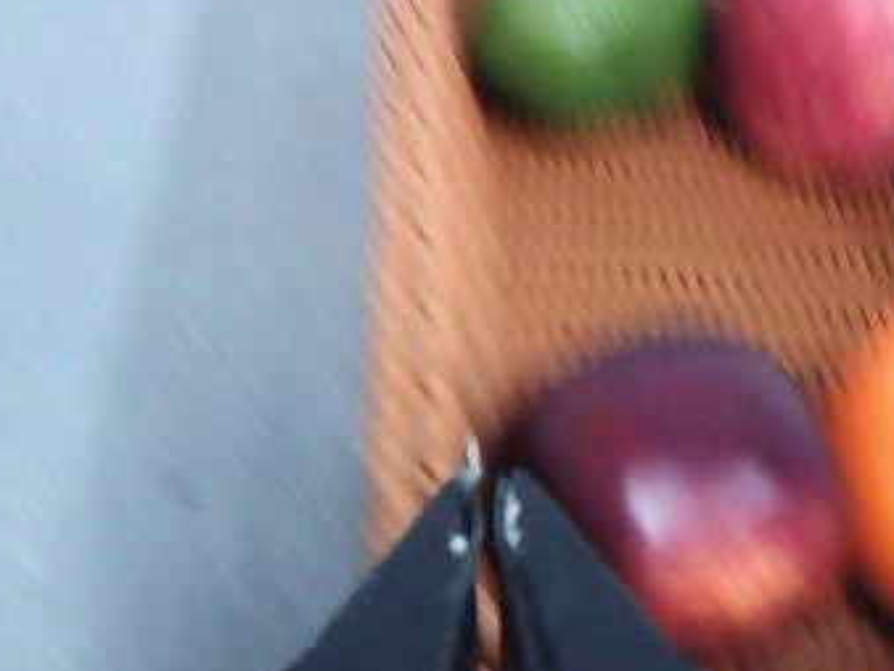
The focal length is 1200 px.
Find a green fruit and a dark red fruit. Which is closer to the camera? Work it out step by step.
Green fruit: pixel (591, 22), depth ≈ 33.2 cm
Dark red fruit: pixel (691, 487), depth ≈ 20.4 cm
Depths: 20.4 < 33.2
Closer: dark red fruit
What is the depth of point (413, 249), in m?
0.241
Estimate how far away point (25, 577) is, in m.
0.246
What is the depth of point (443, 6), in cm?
33.9
